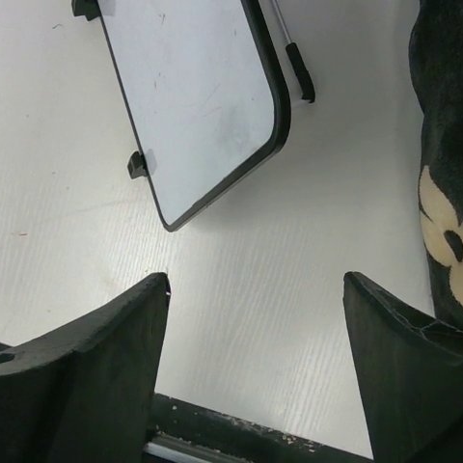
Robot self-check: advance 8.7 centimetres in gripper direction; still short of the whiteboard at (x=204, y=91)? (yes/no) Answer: yes
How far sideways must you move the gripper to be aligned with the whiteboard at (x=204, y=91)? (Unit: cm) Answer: Just about 2.7 centimetres left.
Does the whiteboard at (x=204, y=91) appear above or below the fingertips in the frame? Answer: In the frame, the whiteboard at (x=204, y=91) is above the fingertips.
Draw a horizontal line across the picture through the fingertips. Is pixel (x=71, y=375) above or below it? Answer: In the picture, pixel (x=71, y=375) is below the fingertips.
